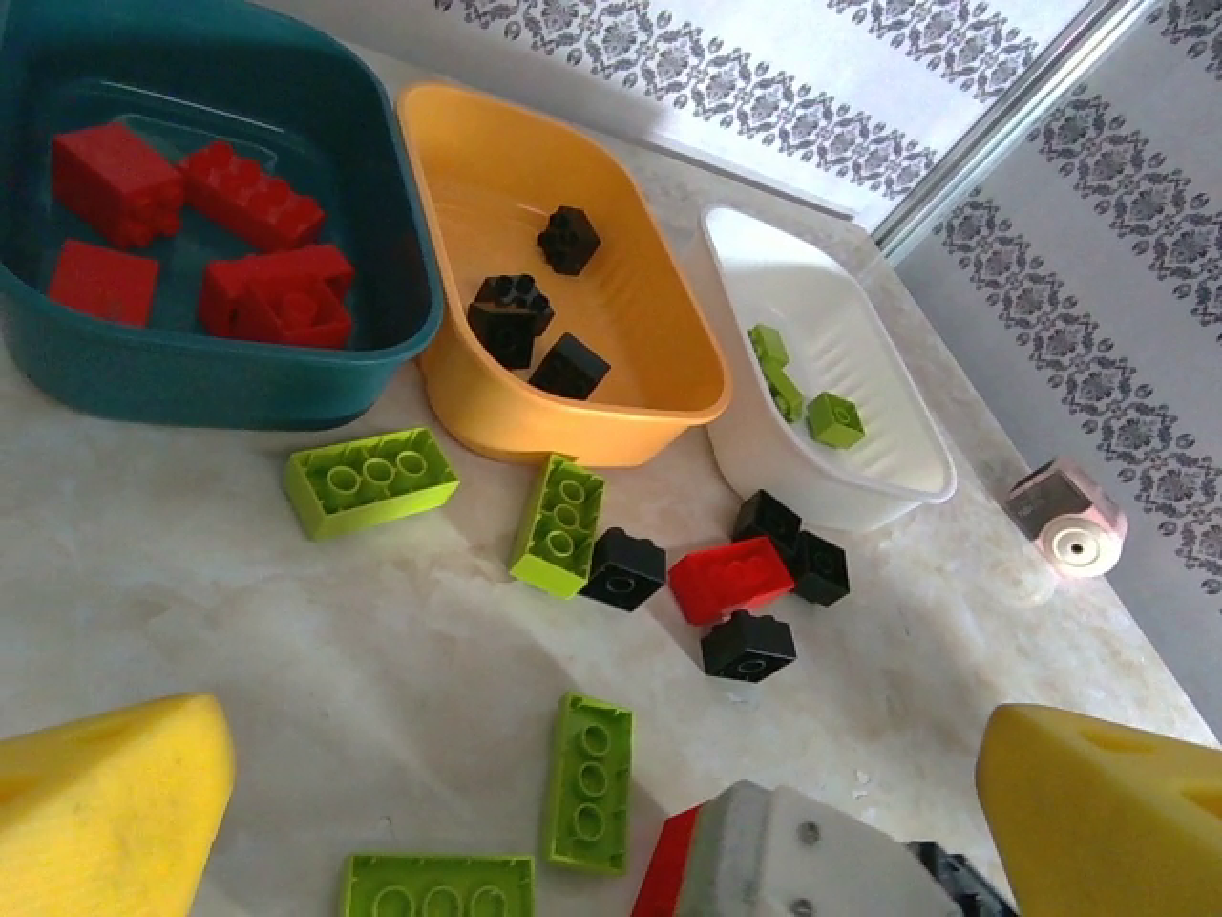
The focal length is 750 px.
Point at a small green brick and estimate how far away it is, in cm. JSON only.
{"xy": [592, 759], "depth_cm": 29.8}
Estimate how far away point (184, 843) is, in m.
0.085
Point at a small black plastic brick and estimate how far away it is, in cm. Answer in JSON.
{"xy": [749, 648], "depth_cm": 34.6}
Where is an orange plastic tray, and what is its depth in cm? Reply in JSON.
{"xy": [493, 163], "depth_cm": 48.5}
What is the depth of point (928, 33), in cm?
71.9
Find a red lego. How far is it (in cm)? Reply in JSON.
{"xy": [111, 180], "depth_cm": 31.3}
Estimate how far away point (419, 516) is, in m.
0.336
